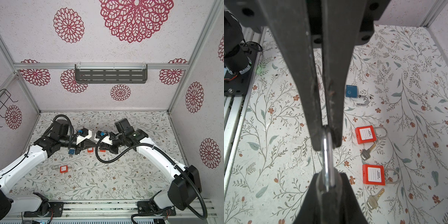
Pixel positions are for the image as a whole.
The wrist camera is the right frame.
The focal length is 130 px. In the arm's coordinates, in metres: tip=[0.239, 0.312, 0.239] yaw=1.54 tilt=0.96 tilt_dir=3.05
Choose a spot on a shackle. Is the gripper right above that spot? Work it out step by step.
Shackle: at (327, 161)
Spot straight below the gripper: (329, 180)
Error right in the image: about -0.005 m
Error up in the image: about 0.008 m
Image right, in the arm's axes = (cos(yaw), sin(yaw)) = (cos(1.54), sin(1.54)) = (0.031, 1.000)
Image up, in the arm's axes = (-sin(yaw), cos(yaw)) = (-1.000, 0.031)
Move = error right * image right + error up * image up = -0.005 * (0.031, 1.000) + 0.008 * (-1.000, 0.031) = (-0.008, -0.005) m
Target = tip + move = (0.239, 0.312) + (-0.008, -0.005) = (0.231, 0.307) m
Distance to move = sqrt((-0.008)^2 + (-0.005)^2) = 0.009 m
Lined up (within 0.02 m)? 0.009 < 0.02, so yes
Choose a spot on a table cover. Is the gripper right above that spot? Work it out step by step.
Table cover: at (272, 174)
Spot straight below the gripper: (329, 180)
Error right in the image: about -0.110 m
Error up in the image: about 0.010 m
Image right, in the arm's axes = (cos(yaw), sin(yaw)) = (cos(1.54), sin(1.54)) = (0.031, 1.000)
Image up, in the arm's axes = (-sin(yaw), cos(yaw)) = (-1.000, 0.031)
Move = error right * image right + error up * image up = -0.110 * (0.031, 1.000) + 0.010 * (-1.000, 0.031) = (-0.013, -0.110) m
Target = tip + move = (0.239, 0.312) + (-0.013, -0.110) = (0.226, 0.202) m
Distance to move = sqrt((-0.013)^2 + (-0.110)^2) = 0.111 m
Lined up (within 0.02 m)? 0.111 >= 0.02, so no
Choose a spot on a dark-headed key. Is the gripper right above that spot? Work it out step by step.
Dark-headed key: at (367, 153)
Spot straight below the gripper: (329, 180)
Error right in the image: about 0.117 m
Error up in the image: about 0.056 m
Image right, in the arm's axes = (cos(yaw), sin(yaw)) = (cos(1.54), sin(1.54)) = (0.031, 1.000)
Image up, in the arm's axes = (-sin(yaw), cos(yaw)) = (-1.000, 0.031)
Move = error right * image right + error up * image up = 0.117 * (0.031, 1.000) + 0.056 * (-1.000, 0.031) = (-0.052, 0.119) m
Target = tip + move = (0.239, 0.312) + (-0.052, 0.119) = (0.187, 0.431) m
Distance to move = sqrt((-0.052)^2 + 0.119^2) = 0.130 m
Lined up (within 0.02 m)? 0.130 >= 0.02, so no
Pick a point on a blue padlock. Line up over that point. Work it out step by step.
Blue padlock: at (351, 91)
Spot straight below the gripper: (329, 180)
Error right in the image: about 0.088 m
Error up in the image: about 0.224 m
Image right, in the arm's axes = (cos(yaw), sin(yaw)) = (cos(1.54), sin(1.54)) = (0.031, 1.000)
Image up, in the arm's axes = (-sin(yaw), cos(yaw)) = (-1.000, 0.031)
Move = error right * image right + error up * image up = 0.088 * (0.031, 1.000) + 0.224 * (-1.000, 0.031) = (-0.221, 0.095) m
Target = tip + move = (0.239, 0.312) + (-0.221, 0.095) = (0.018, 0.407) m
Distance to move = sqrt((-0.221)^2 + 0.095^2) = 0.241 m
Lined up before moving (within 0.02 m)? 0.241 >= 0.02, so no
